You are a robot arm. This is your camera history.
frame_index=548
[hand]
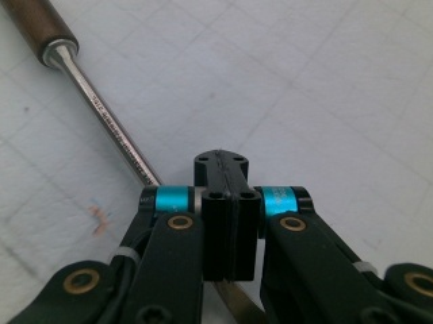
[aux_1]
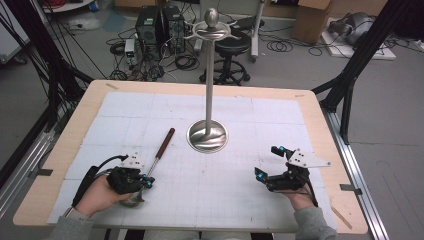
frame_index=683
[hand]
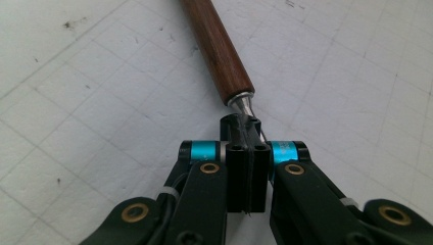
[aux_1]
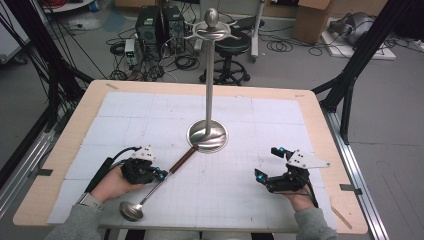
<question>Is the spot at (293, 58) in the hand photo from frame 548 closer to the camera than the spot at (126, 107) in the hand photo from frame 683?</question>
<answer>No.</answer>
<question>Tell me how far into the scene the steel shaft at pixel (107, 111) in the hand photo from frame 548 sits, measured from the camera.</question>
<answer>Approximately 110 millimeters.</answer>
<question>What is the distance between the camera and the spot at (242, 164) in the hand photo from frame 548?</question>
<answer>Approximately 91 millimeters.</answer>
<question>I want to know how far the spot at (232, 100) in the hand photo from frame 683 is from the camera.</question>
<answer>Approximately 95 millimeters.</answer>
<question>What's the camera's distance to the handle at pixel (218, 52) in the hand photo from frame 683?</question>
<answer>Approximately 96 millimeters.</answer>
